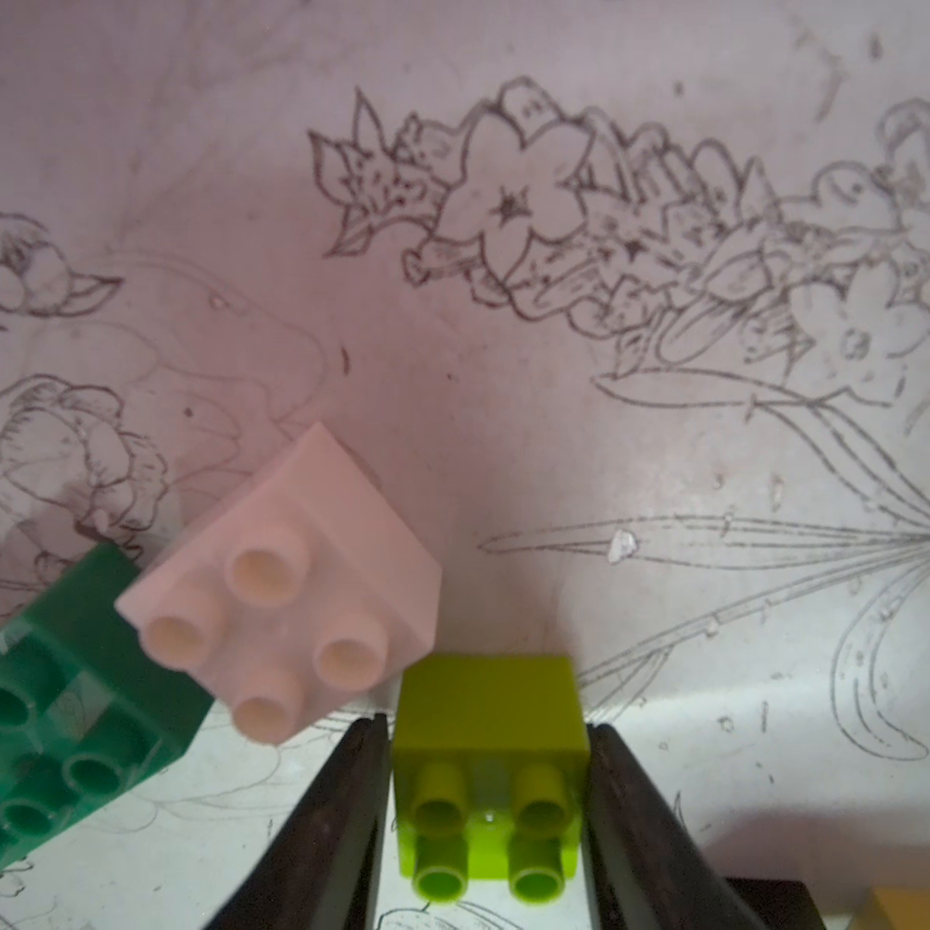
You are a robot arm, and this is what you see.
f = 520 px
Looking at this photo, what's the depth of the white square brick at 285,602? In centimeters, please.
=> 6.7 cm
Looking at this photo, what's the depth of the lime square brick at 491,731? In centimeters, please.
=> 8.4 cm
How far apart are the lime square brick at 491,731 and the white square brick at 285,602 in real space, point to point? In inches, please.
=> 1.6 in
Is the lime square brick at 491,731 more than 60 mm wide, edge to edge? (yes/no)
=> no
